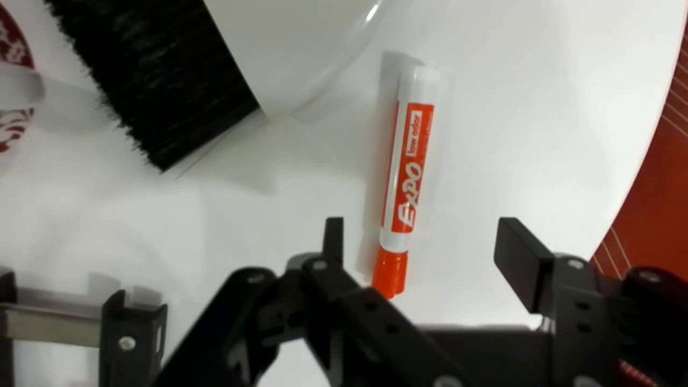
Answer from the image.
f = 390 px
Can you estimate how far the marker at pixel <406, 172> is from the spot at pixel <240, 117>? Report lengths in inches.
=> About 3.3in
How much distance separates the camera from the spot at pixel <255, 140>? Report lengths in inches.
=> About 7.8in
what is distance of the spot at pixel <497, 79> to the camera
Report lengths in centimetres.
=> About 19.8cm
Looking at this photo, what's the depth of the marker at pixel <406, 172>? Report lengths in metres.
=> About 0.200m
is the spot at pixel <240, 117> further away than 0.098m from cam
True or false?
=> True
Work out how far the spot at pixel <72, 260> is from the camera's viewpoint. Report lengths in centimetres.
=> About 21.0cm
